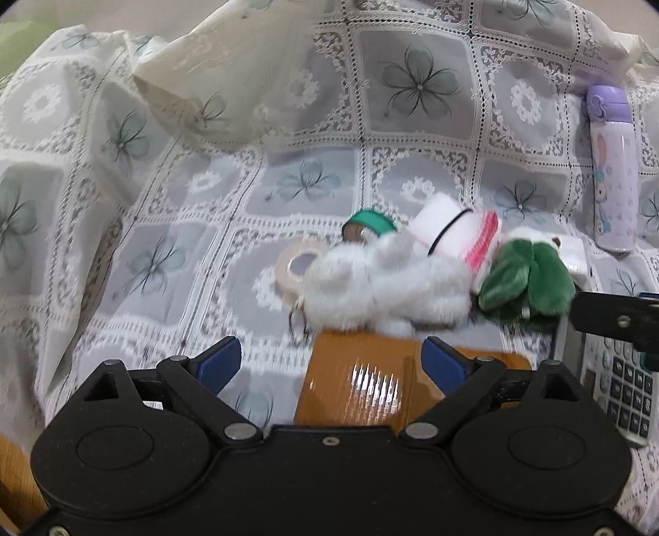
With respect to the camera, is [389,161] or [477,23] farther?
[389,161]

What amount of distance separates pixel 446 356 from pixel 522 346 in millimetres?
136

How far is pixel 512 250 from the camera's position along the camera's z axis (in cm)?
19.8

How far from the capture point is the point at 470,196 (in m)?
0.316

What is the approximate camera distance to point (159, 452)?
4.7 cm

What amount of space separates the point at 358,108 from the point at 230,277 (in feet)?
0.681

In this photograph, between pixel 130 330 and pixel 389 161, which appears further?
pixel 389 161

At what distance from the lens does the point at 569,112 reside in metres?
0.234

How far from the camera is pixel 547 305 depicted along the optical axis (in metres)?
0.173

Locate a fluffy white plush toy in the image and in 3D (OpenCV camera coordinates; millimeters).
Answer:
(387, 284), at (33, 9, 184)

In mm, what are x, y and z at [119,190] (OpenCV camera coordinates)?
(-226, -84, 262)

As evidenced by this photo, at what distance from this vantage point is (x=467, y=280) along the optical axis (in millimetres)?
196

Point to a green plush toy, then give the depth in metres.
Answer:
(523, 284), 0.182 metres

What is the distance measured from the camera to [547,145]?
25.2cm

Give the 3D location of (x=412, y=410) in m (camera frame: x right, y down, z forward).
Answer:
(0.046, 0.081, 0.160)

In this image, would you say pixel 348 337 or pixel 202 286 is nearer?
pixel 348 337

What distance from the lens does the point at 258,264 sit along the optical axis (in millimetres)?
257

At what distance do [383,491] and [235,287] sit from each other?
218 millimetres

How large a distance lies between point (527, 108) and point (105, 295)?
1.496 ft
